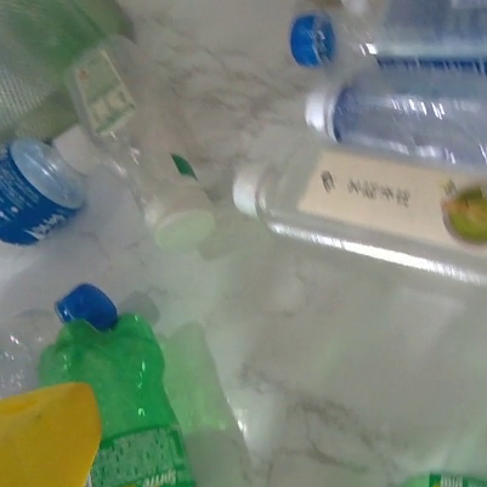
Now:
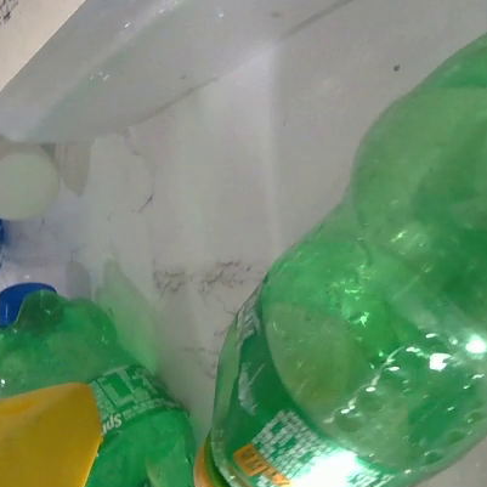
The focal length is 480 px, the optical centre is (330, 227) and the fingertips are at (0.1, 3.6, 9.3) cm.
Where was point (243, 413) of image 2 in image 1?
out of view
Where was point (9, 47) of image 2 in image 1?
[349, 206]
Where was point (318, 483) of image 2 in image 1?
out of view
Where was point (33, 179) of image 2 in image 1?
[197, 233]
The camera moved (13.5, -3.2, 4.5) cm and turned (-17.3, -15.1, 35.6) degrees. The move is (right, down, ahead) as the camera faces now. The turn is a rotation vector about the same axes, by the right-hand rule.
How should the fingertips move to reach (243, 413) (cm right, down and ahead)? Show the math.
Same point in image 1: out of view, so can't triangulate
Depth ≈ 10.0 cm
Right of the camera = (x − centre x) × depth ÷ focal length = (243 − 330) × 10.0 ÷ 480 = -1.8 cm
Down from the camera = (y − centre y) × depth ÷ focal length = (413 − 227) × 10.0 ÷ 480 = 3.9 cm
From the fingertips = (right, down, depth) − fingertips = (-1.8, 3.9, 10.0) − (0.1, 3.6, 9.3) = (-1.9, 0.3, 0.7) cm
Is that point where the fingertips would close? yes
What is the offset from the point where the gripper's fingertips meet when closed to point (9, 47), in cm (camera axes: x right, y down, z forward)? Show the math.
Same point in image 1: (349, 206)
Lens distortion: small
With the camera's turn undone = (349, 206) rotated by (17.3, 15.1, -35.6) degrees = (413, 10)
Shift in x = 413 − 9 = 404 px
Pixels from centre = 413 − 330 = 83 px
Depth = (focal length × move right − pixels from centre × move ahead) ÷ shift = (480 × 13.5 − 83 × 4.5) ÷ 404 = (6480 − 373.5) ÷ 404 = 6106.5 ÷ 404 = 15.1 cm
Right of the camera = (x − centre x) × depth ÷ focal length = (9 − 330) × 15.1 ÷ 480 = -10.1 cm
Down from the camera = (y − centre y) × depth ÷ focal length = (47 − 227) × 15.1 ÷ 480 = -5.7 cm
From the fingertips = (right, down, depth) − fingertips = (-10.1, -5.7, 15.1) − (0.1, 3.6, 9.3) = (-10.2, -9.3, 5.8) cm
Is that point where the fingertips would close? no
